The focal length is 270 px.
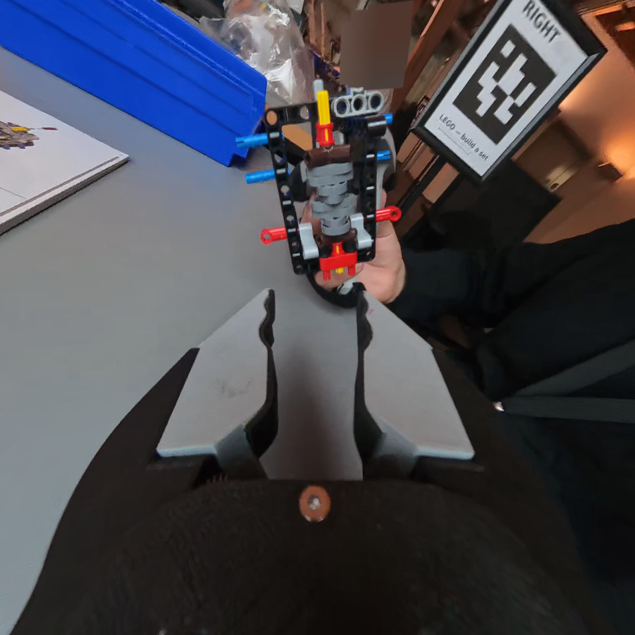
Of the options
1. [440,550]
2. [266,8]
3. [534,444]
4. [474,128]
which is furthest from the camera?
[474,128]

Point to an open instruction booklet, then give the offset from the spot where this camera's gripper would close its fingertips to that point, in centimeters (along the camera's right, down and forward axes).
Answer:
(51,165), offset (-22.3, -11.3, 7.2)

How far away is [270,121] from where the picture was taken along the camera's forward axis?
126 mm

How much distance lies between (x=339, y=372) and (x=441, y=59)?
5.958 metres

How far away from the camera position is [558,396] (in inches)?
9.05

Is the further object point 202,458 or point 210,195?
point 210,195

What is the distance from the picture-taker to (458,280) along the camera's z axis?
387mm

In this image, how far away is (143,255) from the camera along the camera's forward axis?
220 mm

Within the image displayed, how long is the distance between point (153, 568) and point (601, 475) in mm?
276

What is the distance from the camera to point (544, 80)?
1.896ft

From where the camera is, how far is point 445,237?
102.2cm

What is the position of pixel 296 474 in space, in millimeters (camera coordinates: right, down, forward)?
(-14, 101, 172)

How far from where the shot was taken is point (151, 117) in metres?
0.356

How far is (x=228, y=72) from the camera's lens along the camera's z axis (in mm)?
468

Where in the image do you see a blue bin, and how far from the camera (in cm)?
[137,75], 32.3 cm

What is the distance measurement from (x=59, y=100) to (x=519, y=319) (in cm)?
56.9

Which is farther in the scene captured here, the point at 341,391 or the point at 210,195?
the point at 210,195

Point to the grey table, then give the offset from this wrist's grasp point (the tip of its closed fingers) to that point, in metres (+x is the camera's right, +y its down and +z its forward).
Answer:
(120, 275), offset (-0.146, -0.017, 0.046)

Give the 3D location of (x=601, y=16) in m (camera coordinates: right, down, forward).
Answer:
(3.599, -3.825, 3.381)

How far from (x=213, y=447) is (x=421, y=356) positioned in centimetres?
6.7
